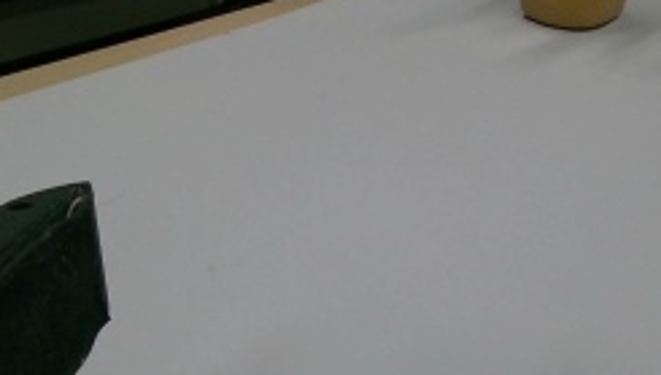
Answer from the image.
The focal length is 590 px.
[request] Which of these is closer to the viewer: point (195,36) or point (298,357)?
[reply] Point (298,357).
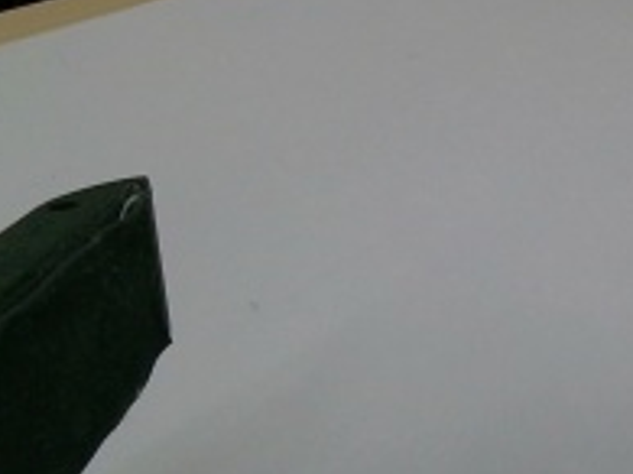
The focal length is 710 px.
[request] Which of these is closer to the viewer: point (319,121) or point (248,271)?
[reply] Point (248,271).
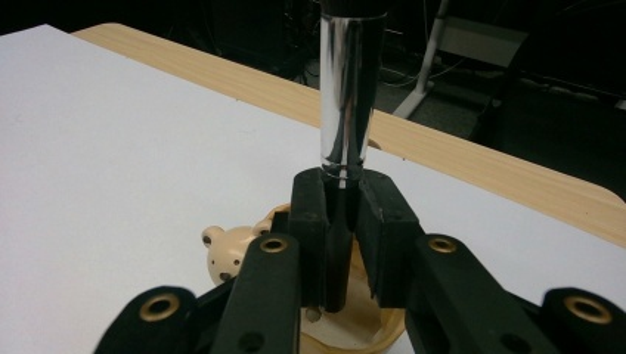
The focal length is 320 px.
[request] Which of these is closer to the viewer: point (273,263) or point (461,182)?
[reply] Point (273,263).
